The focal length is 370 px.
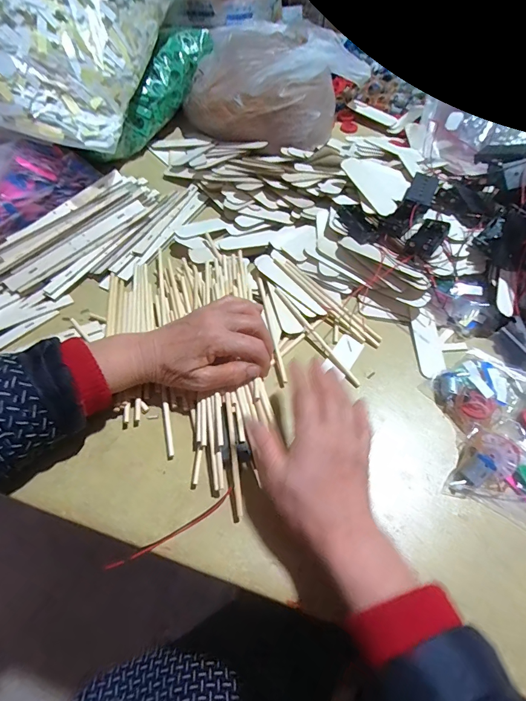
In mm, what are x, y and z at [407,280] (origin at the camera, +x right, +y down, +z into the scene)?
(167, -82, 424)

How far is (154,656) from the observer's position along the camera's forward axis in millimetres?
420

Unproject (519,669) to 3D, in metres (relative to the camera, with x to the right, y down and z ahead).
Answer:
(0.184, 0.230, 0.264)

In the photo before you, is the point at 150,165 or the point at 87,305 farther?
the point at 150,165

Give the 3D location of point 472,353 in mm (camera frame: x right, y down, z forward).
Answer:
(230, 3, 401)

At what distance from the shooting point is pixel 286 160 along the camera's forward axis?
589mm

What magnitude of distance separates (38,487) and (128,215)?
1.144 ft

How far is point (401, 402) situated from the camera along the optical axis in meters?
0.381

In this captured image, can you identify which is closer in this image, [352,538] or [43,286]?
[352,538]

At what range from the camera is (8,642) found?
81.2 cm

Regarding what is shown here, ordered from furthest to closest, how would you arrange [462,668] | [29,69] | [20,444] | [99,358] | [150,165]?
1. [150,165]
2. [29,69]
3. [99,358]
4. [20,444]
5. [462,668]

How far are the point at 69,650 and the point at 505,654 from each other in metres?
0.914

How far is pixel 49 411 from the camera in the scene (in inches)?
11.80

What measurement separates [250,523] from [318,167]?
1.610 feet

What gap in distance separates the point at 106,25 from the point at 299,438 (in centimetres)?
57.9

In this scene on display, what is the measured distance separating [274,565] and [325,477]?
0.297 feet

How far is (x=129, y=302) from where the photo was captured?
17.04 inches

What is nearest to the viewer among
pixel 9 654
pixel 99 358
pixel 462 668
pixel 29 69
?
pixel 462 668

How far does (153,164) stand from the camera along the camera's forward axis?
0.610 m

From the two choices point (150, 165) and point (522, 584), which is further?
point (150, 165)

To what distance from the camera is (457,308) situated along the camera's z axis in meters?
0.426

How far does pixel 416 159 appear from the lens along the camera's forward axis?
1.715ft

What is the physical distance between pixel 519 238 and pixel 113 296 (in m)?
0.460
